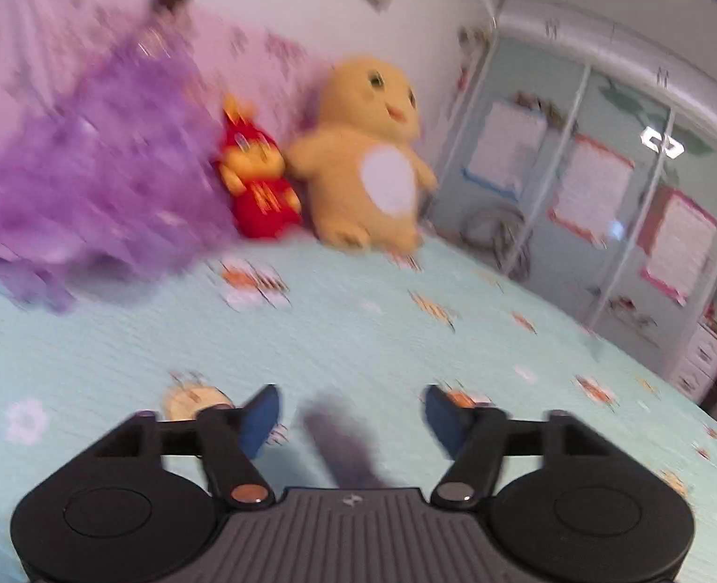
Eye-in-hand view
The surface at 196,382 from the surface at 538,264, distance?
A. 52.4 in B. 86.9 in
B
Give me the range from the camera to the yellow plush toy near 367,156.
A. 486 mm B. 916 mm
B
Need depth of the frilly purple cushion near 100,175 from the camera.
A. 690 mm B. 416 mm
B
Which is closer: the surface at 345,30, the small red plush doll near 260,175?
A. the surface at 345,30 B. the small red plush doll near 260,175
B
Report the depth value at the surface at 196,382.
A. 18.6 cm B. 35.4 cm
B
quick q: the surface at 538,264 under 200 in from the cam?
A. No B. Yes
B
